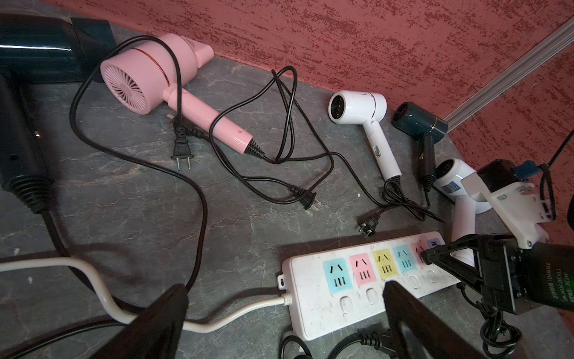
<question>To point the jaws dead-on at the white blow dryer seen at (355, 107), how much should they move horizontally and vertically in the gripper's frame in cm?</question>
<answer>Right by 15 cm, up by 2 cm.</answer>
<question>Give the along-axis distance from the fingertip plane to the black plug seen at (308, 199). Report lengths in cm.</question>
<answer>~20 cm.</answer>
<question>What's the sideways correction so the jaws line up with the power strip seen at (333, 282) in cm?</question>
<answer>Right by 6 cm.</answer>
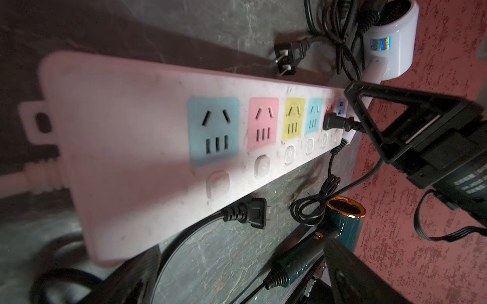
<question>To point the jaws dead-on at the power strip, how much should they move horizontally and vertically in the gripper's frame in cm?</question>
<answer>Left by 3 cm, up by 6 cm.</answer>
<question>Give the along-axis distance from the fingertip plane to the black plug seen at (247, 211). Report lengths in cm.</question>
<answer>~6 cm.</answer>
